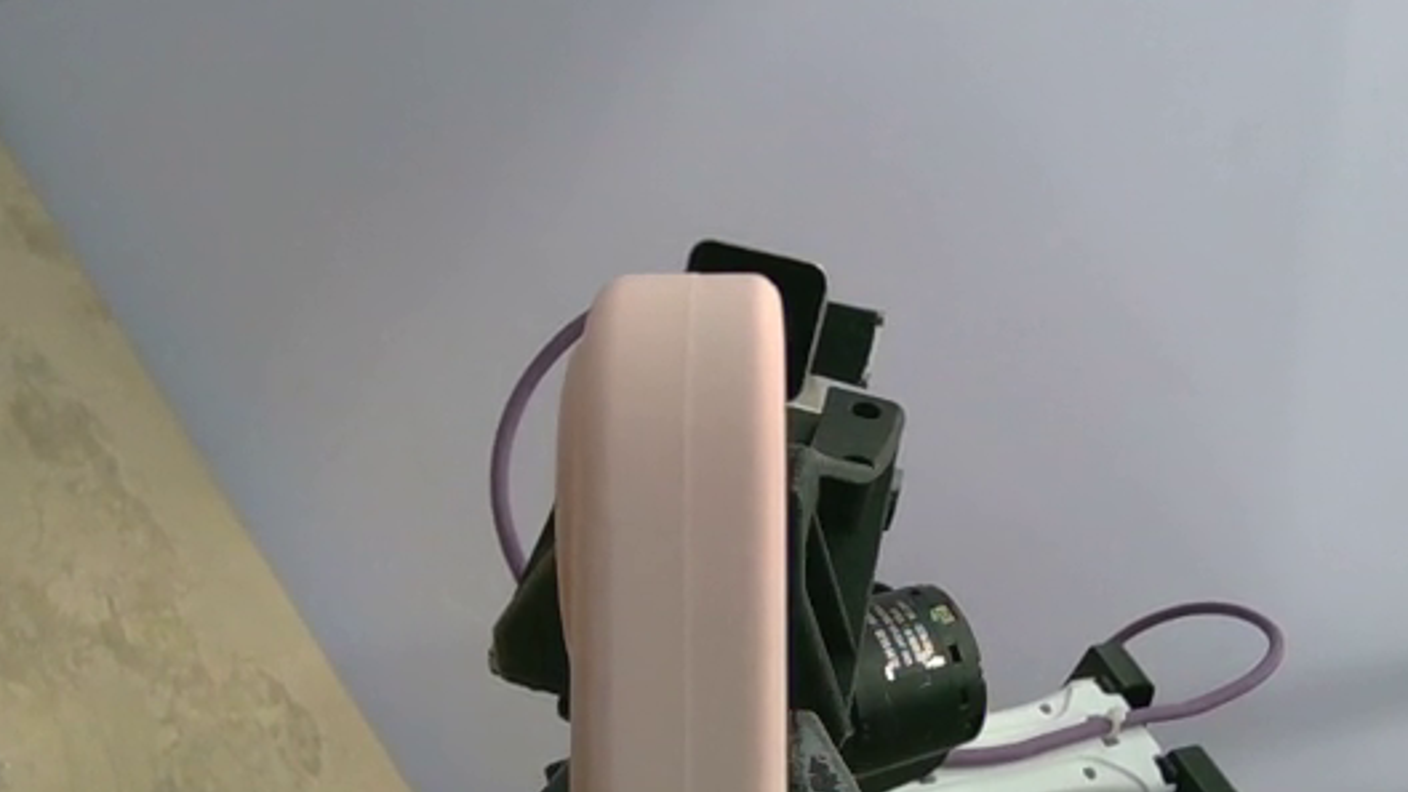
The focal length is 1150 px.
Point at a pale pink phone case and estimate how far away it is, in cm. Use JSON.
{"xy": [673, 412], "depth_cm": 7.0}
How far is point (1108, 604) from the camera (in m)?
0.838
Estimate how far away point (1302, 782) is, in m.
0.852
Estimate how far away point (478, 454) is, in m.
0.813
